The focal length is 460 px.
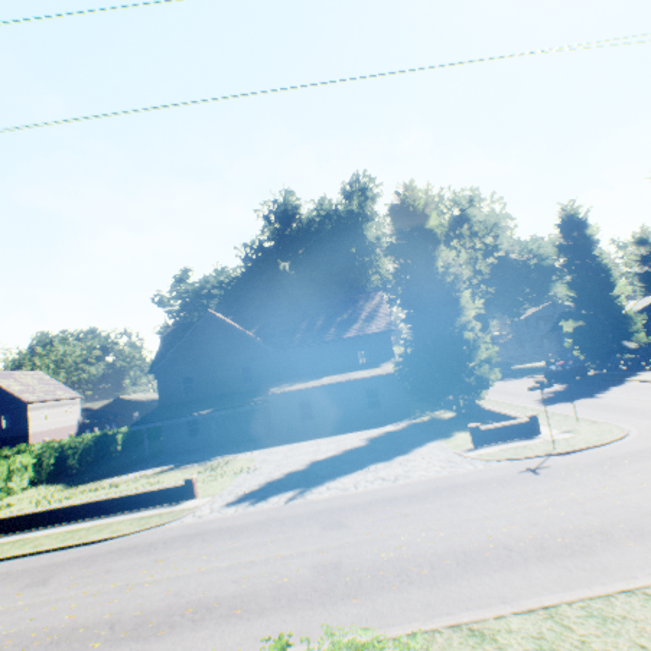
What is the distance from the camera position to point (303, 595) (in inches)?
371

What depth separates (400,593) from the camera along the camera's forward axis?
28.4ft

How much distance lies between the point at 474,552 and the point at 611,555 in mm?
2551

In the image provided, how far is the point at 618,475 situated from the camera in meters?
12.5

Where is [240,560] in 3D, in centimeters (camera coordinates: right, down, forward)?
(-204, 573, 1198)

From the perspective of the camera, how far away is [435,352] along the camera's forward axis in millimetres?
29400

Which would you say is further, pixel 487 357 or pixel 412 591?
pixel 487 357

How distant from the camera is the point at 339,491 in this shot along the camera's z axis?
653 inches

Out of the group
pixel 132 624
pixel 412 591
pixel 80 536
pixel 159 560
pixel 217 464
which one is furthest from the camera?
pixel 217 464

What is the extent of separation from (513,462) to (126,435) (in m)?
44.5

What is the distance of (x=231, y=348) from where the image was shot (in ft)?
133

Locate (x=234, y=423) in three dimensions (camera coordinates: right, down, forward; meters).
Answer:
(-7.46, 8.08, 40.03)

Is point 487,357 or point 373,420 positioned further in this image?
point 373,420

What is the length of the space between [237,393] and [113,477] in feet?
35.6

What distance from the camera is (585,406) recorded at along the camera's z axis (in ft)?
80.7

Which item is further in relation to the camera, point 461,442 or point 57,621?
point 461,442

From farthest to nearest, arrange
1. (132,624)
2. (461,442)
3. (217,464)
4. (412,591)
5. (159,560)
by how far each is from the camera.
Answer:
(217,464)
(461,442)
(159,560)
(132,624)
(412,591)

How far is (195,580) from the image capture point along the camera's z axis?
11.3 metres

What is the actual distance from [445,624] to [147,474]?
26.8m

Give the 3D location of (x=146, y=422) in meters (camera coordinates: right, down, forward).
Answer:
(-12.93, 6.94, 35.42)

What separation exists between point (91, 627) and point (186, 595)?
5.89 feet

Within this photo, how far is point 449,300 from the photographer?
94.6 ft

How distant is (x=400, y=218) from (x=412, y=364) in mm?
9942
